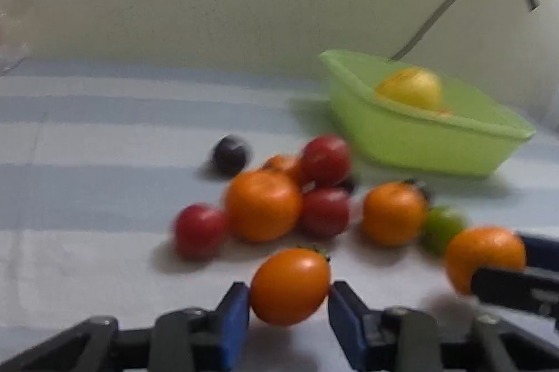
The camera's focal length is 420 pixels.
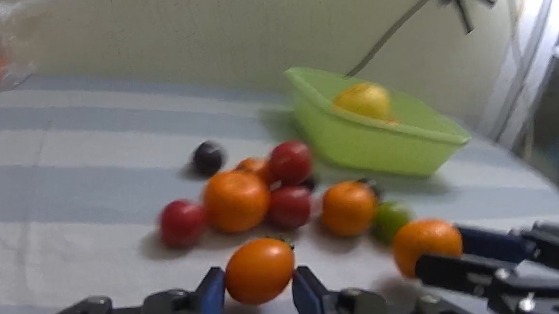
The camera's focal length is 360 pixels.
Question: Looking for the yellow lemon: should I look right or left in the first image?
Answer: Right.

